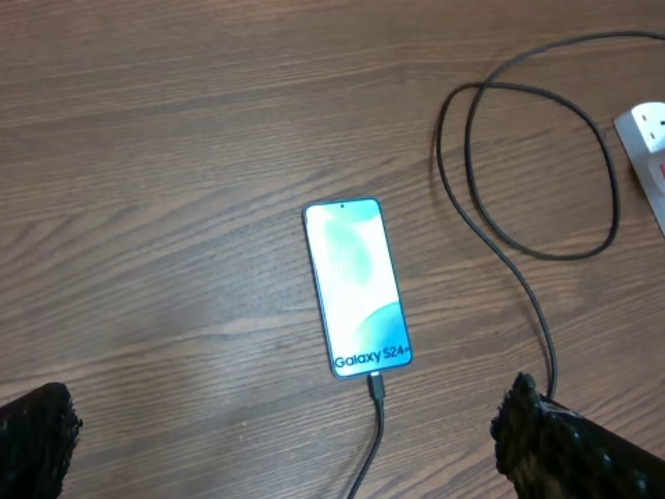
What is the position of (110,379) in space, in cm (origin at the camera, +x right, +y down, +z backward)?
(-17.8, 10.4, -34.5)

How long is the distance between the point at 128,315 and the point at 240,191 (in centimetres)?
14.5

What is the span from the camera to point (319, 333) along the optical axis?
1.314 ft

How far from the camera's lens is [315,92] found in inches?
17.87

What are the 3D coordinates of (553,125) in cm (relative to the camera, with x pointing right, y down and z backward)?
(24.7, -14.0, -52.7)

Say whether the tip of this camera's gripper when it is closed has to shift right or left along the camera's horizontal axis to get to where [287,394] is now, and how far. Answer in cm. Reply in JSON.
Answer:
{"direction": "left", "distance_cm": 3.0}

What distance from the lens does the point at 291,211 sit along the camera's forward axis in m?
0.419

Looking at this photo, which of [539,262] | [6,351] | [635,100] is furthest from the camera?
[635,100]

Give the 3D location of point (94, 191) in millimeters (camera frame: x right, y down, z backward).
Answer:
(-206, -50, -374)

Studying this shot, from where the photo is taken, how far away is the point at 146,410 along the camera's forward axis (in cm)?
34.8

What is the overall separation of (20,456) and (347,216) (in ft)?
1.188

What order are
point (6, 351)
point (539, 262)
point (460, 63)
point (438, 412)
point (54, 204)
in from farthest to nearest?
point (460, 63), point (539, 262), point (438, 412), point (54, 204), point (6, 351)

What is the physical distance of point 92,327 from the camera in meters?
0.350

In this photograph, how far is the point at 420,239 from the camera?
449mm

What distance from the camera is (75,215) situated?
0.365 metres

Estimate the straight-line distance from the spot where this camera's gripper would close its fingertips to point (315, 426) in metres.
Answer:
0.310

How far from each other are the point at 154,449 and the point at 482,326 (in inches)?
12.36

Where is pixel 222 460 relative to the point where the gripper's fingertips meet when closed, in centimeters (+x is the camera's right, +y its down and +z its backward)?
(-8.0, 13.7, -26.1)

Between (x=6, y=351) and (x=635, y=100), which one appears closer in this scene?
(x=6, y=351)

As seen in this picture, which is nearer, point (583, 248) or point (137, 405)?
point (137, 405)

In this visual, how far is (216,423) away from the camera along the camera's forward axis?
36.1cm

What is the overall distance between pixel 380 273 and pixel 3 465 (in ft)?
1.193

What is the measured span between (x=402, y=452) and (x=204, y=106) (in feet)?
1.191

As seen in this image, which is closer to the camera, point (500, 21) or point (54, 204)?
point (54, 204)

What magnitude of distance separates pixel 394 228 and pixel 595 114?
29.9cm

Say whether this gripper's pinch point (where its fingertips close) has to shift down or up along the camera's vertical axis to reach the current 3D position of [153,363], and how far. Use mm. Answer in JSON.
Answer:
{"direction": "down", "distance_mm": 60}

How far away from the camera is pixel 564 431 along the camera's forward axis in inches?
3.16
